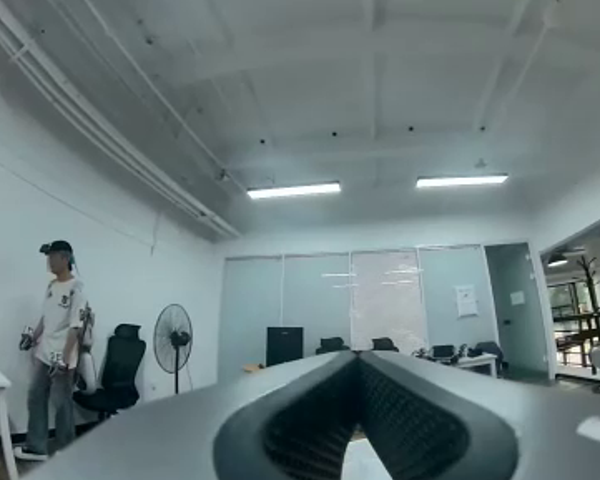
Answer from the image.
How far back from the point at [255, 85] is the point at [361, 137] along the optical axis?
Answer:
2.1 ft
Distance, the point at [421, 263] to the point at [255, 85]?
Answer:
11.5 ft
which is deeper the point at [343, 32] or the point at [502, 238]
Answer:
The point at [502, 238]
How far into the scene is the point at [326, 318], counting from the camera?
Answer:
12.4 ft
